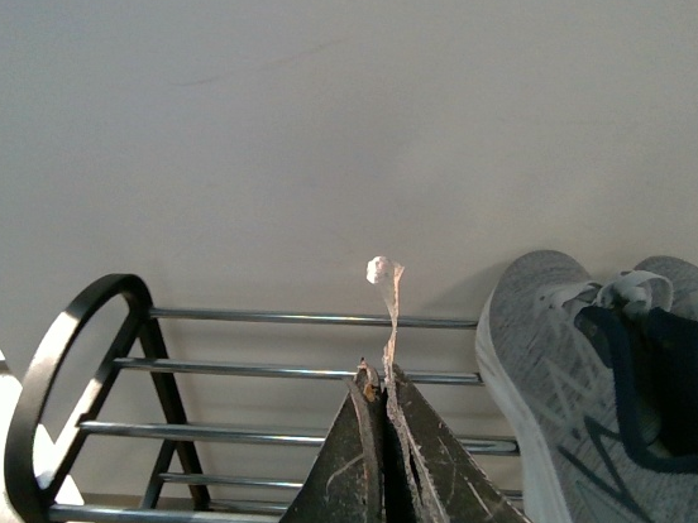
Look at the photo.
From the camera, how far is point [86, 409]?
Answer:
32 cm.
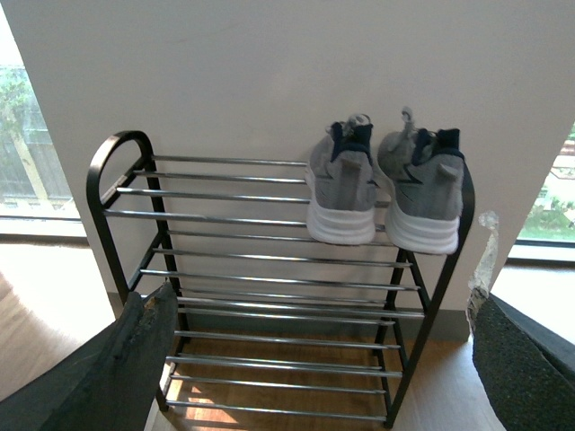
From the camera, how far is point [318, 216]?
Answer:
39 cm.
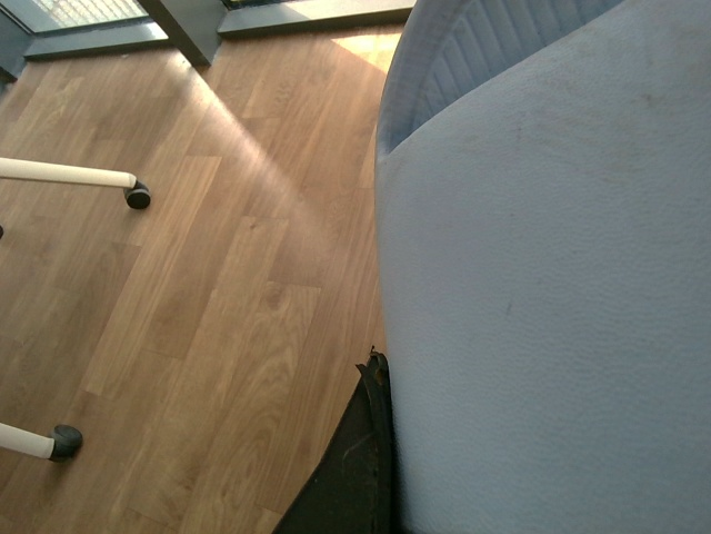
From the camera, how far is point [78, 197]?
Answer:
110 cm.
